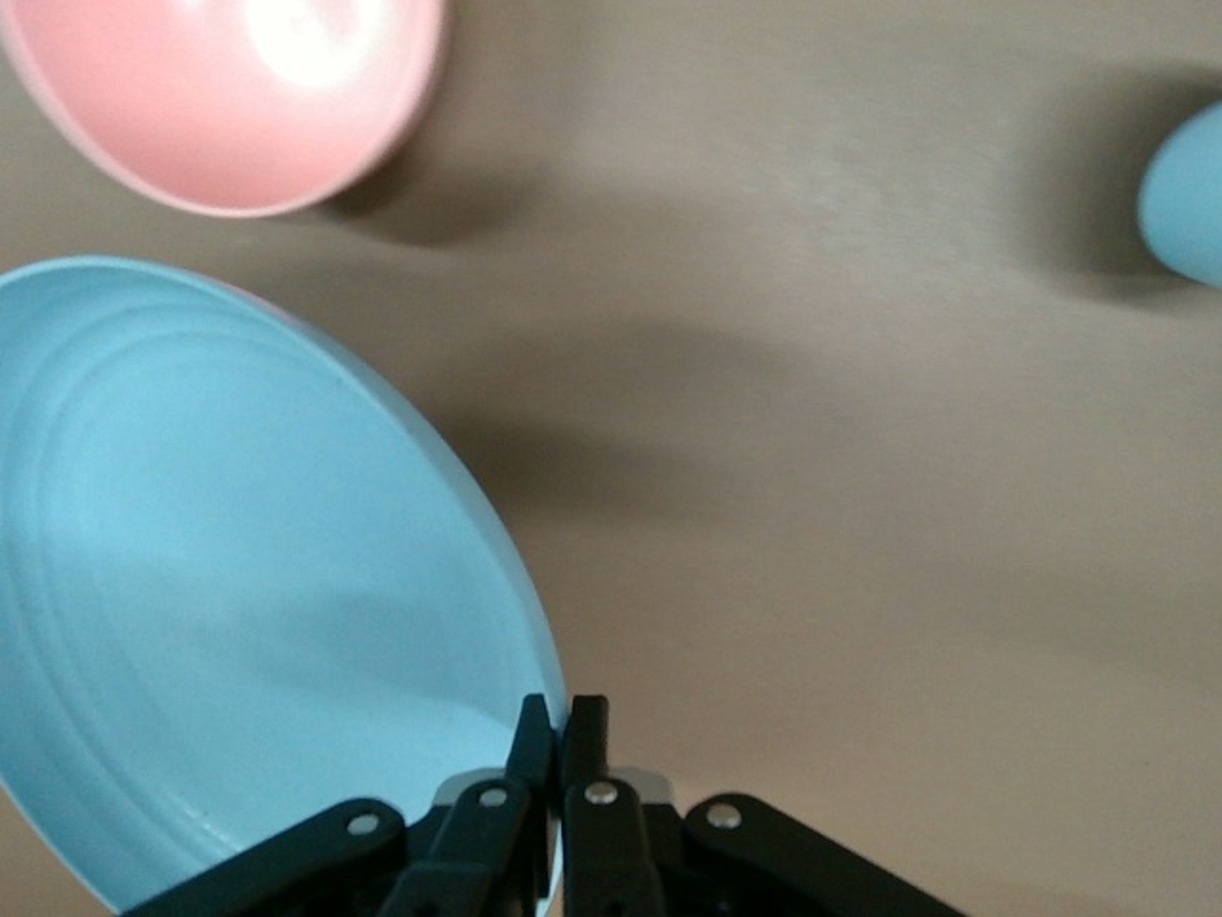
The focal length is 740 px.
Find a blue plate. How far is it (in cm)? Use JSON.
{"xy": [273, 616], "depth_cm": 19.4}
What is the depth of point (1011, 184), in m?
0.251
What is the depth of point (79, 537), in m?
0.197
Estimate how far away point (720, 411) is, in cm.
28.6
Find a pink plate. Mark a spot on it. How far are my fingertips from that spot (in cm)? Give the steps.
Where the fingertips would meet: at (566, 730), depth ≈ 16.4 cm
Pink plate: at (222, 106), depth ≈ 25.6 cm
Ahead = object depth - fingertip depth = 25.6 - 16.4 = 9.2 cm
Right of the fingertips ≈ -12.7 cm
Down from the fingertips ≈ -18.4 cm
Total distance = √(ahead² + right² + down²) = √(9.2² + (-12.7)² + (-18.4)²) = 24.2 cm
